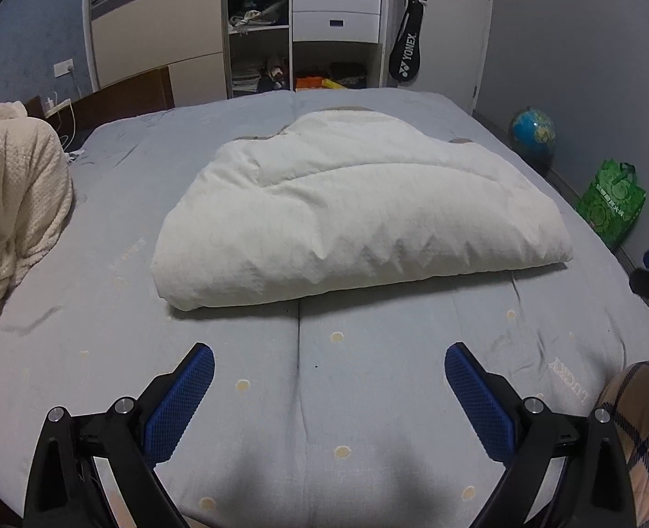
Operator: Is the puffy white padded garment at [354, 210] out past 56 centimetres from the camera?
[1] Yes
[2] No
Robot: 2
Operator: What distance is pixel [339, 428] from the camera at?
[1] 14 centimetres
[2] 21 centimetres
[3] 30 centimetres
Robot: 2
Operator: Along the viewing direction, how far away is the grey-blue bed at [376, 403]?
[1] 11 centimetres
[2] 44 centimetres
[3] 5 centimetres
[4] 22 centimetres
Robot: 4
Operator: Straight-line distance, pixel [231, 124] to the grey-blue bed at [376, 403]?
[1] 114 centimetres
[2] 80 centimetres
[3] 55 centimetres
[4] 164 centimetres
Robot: 2
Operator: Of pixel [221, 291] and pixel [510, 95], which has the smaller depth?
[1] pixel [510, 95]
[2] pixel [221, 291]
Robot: 2
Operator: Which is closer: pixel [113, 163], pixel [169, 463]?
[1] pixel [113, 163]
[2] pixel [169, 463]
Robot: 2
